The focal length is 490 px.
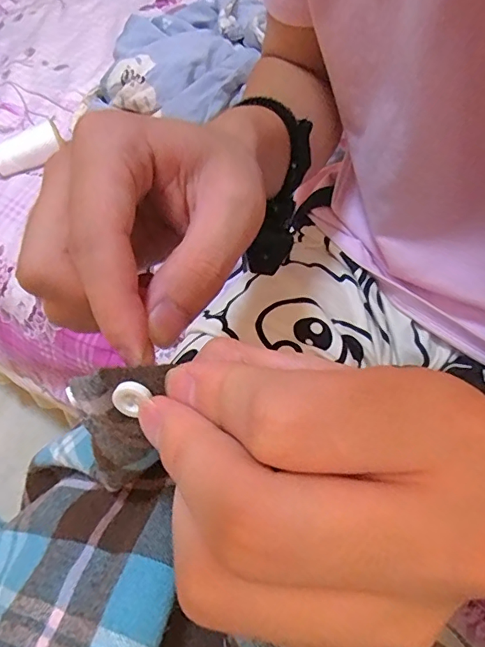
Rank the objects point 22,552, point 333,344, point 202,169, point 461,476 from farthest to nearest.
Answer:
1. point 333,344
2. point 22,552
3. point 202,169
4. point 461,476

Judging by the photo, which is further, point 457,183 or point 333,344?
point 333,344

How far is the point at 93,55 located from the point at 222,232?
3.155 feet

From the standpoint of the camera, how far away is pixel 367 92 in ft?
1.046

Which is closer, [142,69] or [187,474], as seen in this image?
[187,474]

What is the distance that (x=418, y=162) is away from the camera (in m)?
0.306

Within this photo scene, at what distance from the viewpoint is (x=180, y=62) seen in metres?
0.671

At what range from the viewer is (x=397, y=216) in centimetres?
34.7

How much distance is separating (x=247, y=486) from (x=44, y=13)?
134.9cm

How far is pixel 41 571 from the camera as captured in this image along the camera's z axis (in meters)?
0.255

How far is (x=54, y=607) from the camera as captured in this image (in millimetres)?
238

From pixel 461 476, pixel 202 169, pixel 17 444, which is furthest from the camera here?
pixel 17 444

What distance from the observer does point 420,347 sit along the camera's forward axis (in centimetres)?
37.4

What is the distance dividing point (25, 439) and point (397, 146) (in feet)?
3.057

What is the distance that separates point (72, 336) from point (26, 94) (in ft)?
1.790

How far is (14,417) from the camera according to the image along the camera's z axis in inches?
39.94

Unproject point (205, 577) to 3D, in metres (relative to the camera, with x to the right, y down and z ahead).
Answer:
(-0.008, 0.051, 0.102)

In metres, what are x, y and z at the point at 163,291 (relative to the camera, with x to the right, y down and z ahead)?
(-0.026, -0.011, 0.161)

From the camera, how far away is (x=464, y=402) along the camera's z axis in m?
0.106

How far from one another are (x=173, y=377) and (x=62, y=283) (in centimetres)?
5.4

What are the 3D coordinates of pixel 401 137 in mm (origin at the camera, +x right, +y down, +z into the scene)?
(99, -117, 302)

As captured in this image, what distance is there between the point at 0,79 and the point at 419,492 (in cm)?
108.1

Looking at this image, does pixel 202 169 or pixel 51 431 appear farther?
pixel 51 431
